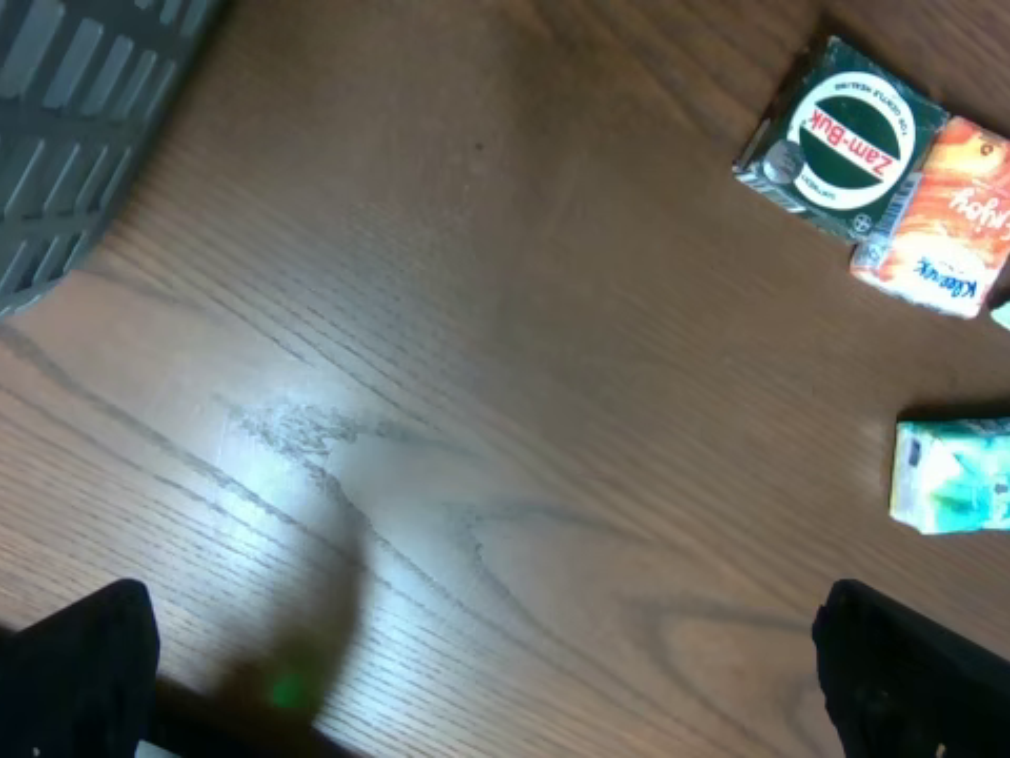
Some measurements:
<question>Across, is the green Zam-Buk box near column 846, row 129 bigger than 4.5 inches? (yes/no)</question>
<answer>No</answer>
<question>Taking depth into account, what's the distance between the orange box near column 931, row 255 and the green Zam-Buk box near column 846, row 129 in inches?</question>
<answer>2.6</answer>
